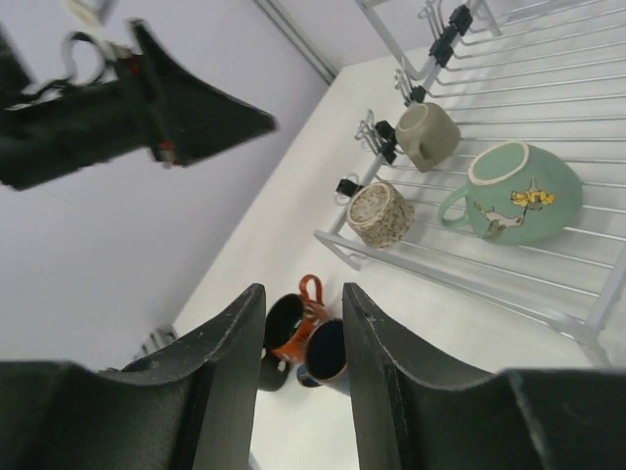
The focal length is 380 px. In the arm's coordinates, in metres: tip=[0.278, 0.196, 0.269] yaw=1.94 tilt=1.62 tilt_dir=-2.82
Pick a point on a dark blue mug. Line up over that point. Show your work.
Dark blue mug: at (325, 367)
Spot straight below the gripper: (513, 444)
Gap right in the image ≈ -0.142 m
Gap up in the image ≈ 0.086 m
Image right, in the arm's axes = (cos(yaw), sin(yaw)) = (cos(1.94), sin(1.94)) = (-0.361, 0.933)
Image up, in the arm's axes = (-sin(yaw), cos(yaw)) = (-0.933, -0.361)
Move = gap right * image right + gap up * image up = -0.142 * (-0.361, 0.933) + 0.086 * (-0.933, -0.361) = (-0.029, -0.164) m
Goal = tip + move = (0.278, 0.196) + (-0.029, -0.164) = (0.249, 0.032) m
Length of the move = sqrt((-0.029)^2 + (-0.164)^2) = 0.167 m
Lined up before moving (within 0.02 m)? 0.167 >= 0.02, so no
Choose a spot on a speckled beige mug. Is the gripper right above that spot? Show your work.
Speckled beige mug: at (379, 212)
Spot straight below the gripper: (513, 444)
Gap right in the image ≈ -0.039 m
Gap up in the image ≈ 0.219 m
Image right, in the arm's axes = (cos(yaw), sin(yaw)) = (cos(1.94), sin(1.94)) = (-0.361, 0.933)
Image up, in the arm's axes = (-sin(yaw), cos(yaw)) = (-0.933, -0.361)
Move = gap right * image right + gap up * image up = -0.039 * (-0.361, 0.933) + 0.219 * (-0.933, -0.361) = (-0.190, -0.115) m
Goal = tip + move = (0.278, 0.196) + (-0.190, -0.115) = (0.088, 0.081) m
Length of the move = sqrt((-0.190)^2 + (-0.115)^2) = 0.222 m
Lined up (within 0.02 m)? 0.222 >= 0.02, so no
